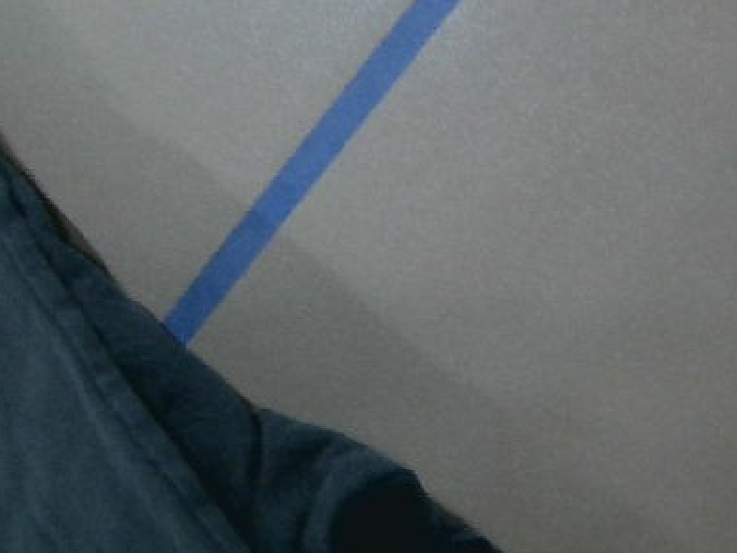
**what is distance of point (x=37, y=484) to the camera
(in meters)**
0.211 m

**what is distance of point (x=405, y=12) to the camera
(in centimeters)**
22.1 cm

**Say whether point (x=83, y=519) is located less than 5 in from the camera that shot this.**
nope

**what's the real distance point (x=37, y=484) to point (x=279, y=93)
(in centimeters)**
11.1 cm

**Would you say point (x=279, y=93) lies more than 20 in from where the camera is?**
nope

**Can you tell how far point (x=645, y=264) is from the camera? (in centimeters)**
18.8 cm

